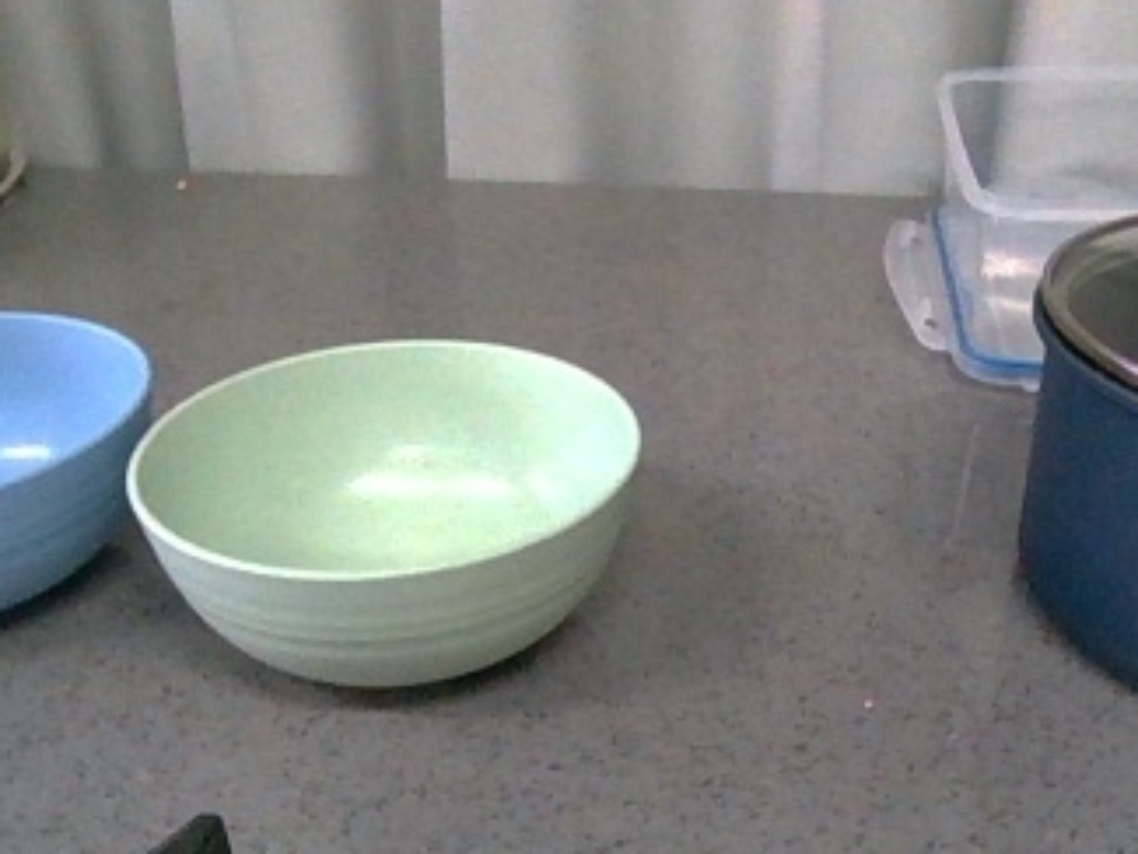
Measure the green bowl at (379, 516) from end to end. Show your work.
Actual size ~ 12.4 cm
Edge pixels: (138, 512), (625, 512)
Size in pixels = 625 - 138 = 487 px
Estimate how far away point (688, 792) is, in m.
0.338
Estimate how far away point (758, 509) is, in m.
0.460
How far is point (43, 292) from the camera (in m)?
0.627
